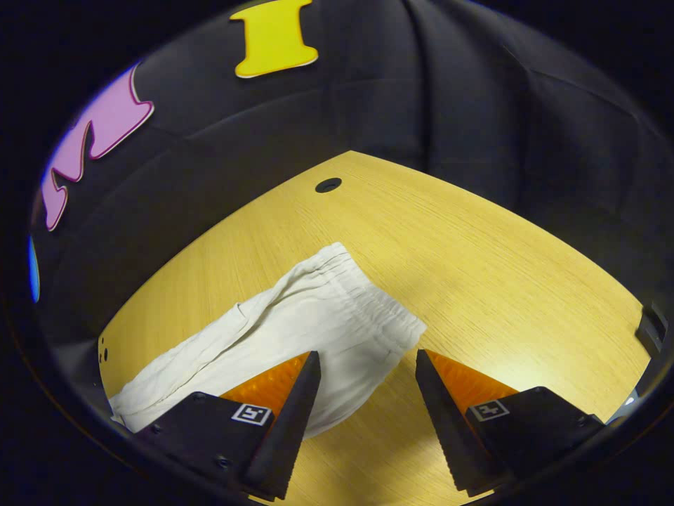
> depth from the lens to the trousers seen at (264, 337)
199 millimeters or so.
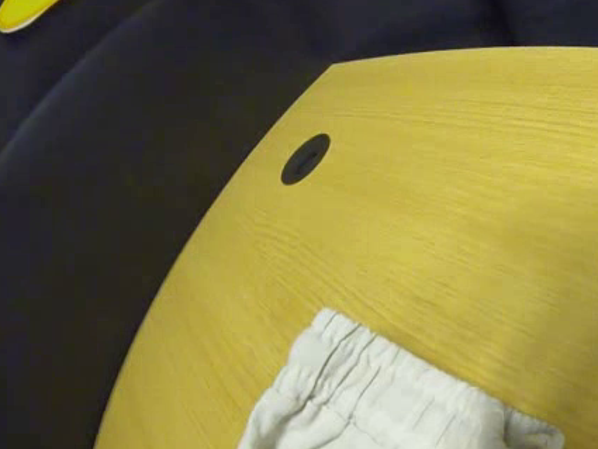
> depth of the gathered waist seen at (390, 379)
164 millimeters or so.
